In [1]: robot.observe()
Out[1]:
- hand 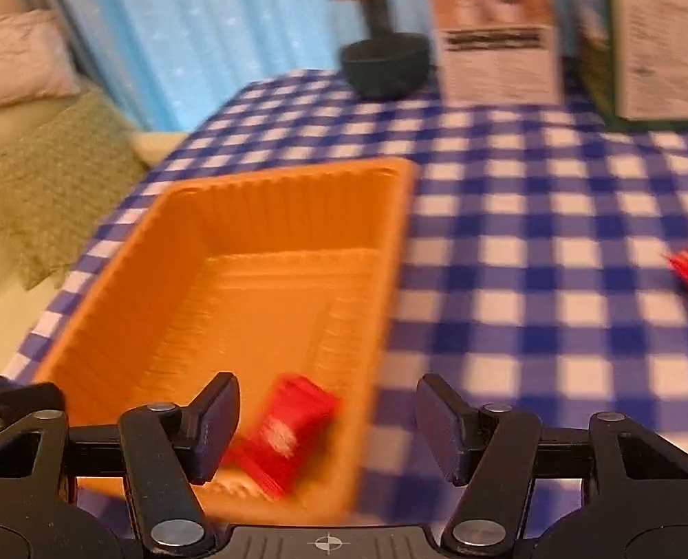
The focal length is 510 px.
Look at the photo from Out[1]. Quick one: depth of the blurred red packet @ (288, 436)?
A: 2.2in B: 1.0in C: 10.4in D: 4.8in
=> C
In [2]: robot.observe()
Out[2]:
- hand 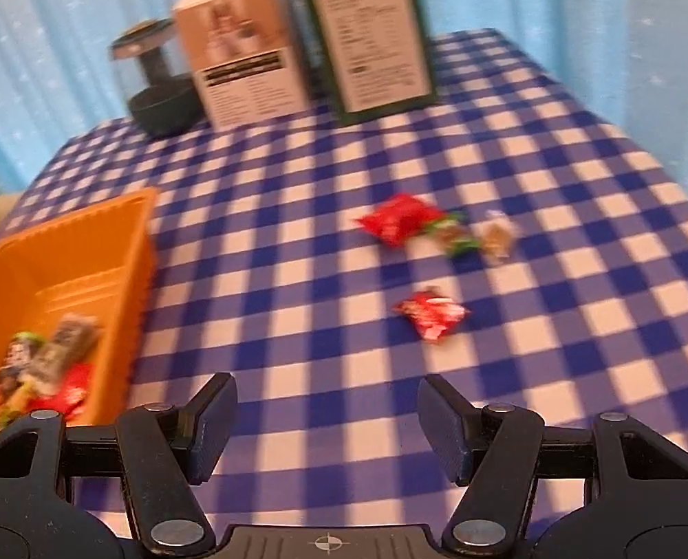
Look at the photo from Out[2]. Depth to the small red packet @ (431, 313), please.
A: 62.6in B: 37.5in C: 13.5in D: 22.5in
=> C
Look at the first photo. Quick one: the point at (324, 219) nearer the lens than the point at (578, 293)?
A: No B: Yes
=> A
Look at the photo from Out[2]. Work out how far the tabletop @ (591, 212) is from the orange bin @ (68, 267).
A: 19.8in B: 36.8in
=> A
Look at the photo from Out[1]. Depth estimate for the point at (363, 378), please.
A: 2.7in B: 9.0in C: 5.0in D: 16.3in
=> B
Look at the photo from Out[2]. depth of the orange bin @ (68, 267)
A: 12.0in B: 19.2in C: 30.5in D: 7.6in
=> B
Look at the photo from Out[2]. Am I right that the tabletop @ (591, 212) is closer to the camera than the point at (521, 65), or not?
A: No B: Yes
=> B
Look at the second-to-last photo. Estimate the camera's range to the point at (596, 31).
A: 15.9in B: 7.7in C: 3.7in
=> A
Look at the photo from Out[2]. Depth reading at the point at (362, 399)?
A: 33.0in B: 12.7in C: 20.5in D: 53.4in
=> B
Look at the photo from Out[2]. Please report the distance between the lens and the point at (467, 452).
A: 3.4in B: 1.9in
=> A
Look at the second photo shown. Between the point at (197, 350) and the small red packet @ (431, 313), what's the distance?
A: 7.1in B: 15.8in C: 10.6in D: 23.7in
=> A
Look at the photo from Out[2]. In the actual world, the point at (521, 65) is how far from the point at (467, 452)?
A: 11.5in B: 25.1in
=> B
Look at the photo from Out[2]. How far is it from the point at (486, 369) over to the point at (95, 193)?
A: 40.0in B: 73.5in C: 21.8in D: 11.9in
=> C
